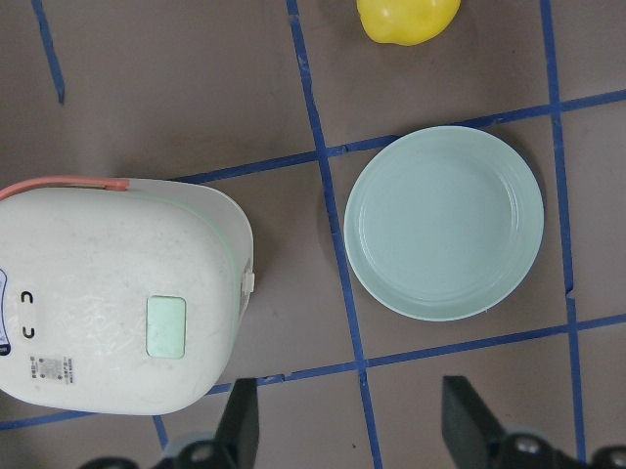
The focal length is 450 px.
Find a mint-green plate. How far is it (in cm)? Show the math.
Position in the image: (444, 225)
Opposite edges: (344, 223), (543, 223)
Size in pixels = 543 − 344 = 199 px
True size ≈ 20.5 cm
Depth = focal length × true size / size in pixels = 450 × 20.5 / 199 = 46.4 cm
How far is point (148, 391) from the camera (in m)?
0.322
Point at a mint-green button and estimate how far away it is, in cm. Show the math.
Position in the image: (166, 310)
Opposite edges: (166, 297), (166, 358)
Size in pixels = 358 − 297 = 61 px
True size ≈ 4.4 cm
Depth = focal length × true size / size in pixels = 450 × 4.4 / 61 = 32.5 cm
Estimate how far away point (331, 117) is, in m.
0.461
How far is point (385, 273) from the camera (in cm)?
48.2
